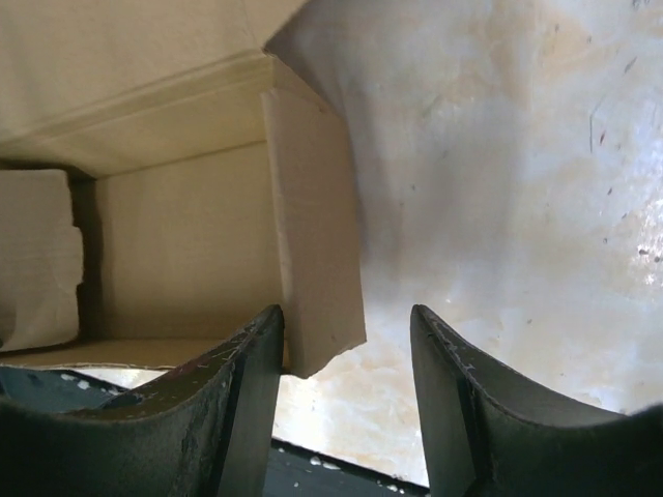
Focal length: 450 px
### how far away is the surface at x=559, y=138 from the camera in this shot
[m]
0.15 m.

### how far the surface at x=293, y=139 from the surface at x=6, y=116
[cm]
14 cm.

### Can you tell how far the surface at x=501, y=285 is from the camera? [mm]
177 mm.

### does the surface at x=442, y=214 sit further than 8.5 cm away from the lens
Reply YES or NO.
YES.

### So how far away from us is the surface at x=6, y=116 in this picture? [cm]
20 cm.

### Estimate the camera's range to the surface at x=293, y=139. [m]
0.14 m.

